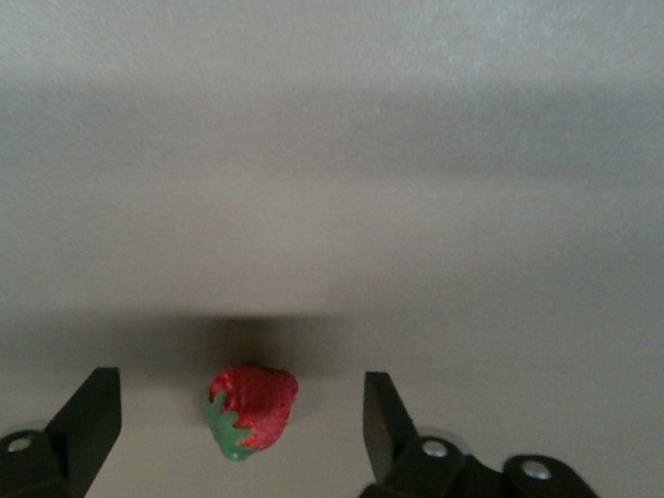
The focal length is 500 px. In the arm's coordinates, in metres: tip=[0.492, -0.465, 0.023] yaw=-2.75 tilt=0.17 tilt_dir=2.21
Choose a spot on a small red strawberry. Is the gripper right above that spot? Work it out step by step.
Small red strawberry: pixel (250, 398)
Spot straight below the gripper: (242, 392)
Offset right in the picture: about 0.003 m
Offset up in the picture: about -0.001 m
Picture right, in the arm's axes = (cos(yaw), sin(yaw)) = (cos(-2.75), sin(-2.75)) = (-0.924, -0.382)
Picture up, in the arm's axes = (-sin(yaw), cos(yaw)) = (0.382, -0.924)
Move = offset right * picture right + offset up * picture up = 0.003 * (-0.924, -0.382) + (-0.001) * (0.382, -0.924) = (-0.003, 0.000) m
Goal = tip + move = (0.492, -0.465) + (-0.003, 0.000) = (0.489, -0.465) m
Distance to move = sqrt((-0.003)^2 + 0.000^2) = 0.003 m
Lined up (within 0.02 m)? 0.003 < 0.02, so yes
